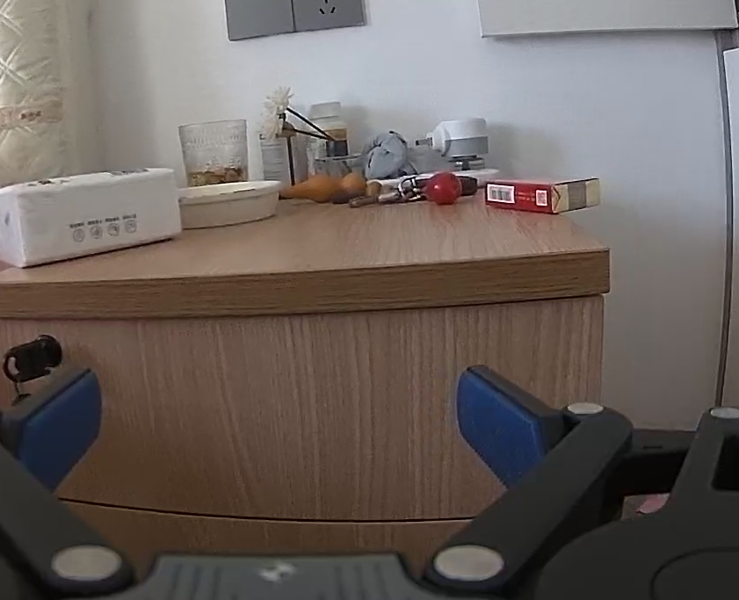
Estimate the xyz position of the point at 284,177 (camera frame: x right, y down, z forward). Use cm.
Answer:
(-9.9, -14.3, 75.1)

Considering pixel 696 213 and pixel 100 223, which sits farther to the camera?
pixel 696 213

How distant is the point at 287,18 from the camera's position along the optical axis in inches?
29.33

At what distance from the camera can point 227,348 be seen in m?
0.379

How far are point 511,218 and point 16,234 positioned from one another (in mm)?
356

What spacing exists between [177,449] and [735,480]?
37.1cm

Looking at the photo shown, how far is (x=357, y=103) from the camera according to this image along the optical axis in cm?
77.0

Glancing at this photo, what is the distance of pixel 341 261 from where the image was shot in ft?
1.222

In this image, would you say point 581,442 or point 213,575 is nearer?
point 213,575

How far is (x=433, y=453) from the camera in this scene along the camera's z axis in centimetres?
38.7

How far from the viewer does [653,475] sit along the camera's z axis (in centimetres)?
8.7

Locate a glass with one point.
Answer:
[214, 151]

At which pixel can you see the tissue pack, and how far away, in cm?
(85, 214), 43.9 cm

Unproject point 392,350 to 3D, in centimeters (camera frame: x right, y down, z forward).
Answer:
(1.3, 2.9, 37.1)

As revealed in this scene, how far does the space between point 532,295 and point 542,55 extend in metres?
0.504

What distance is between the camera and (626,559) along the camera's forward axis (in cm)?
6.0

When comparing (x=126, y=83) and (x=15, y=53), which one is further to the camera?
(x=126, y=83)

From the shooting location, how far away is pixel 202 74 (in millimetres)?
769

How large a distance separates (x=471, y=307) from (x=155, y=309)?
0.594ft
